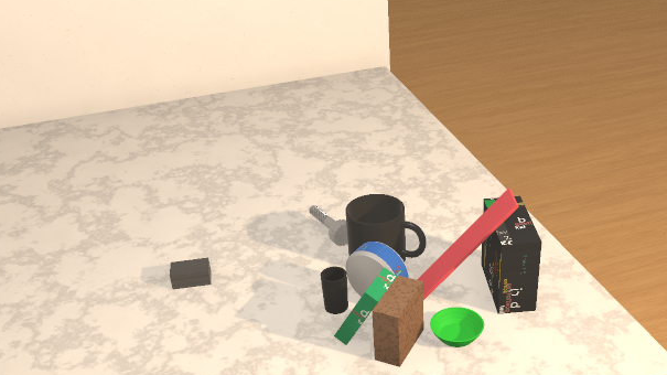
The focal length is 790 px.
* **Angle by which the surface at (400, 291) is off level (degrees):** 0
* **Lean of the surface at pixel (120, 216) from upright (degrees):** 90
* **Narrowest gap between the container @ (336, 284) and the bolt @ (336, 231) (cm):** 12.2
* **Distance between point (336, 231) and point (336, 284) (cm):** 16.0
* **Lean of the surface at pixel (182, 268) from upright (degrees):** 88
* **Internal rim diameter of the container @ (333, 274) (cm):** 3.0
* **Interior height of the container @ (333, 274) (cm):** 5.3
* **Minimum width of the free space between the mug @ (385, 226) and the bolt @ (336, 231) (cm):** 1.4
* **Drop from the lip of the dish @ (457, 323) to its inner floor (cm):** 1.7
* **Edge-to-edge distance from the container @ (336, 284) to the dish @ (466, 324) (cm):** 12.2
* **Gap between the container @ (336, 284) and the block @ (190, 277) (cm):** 17.5
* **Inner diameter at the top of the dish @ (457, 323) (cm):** 6.6
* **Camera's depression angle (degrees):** 30
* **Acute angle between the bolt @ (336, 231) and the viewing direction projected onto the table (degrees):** 29
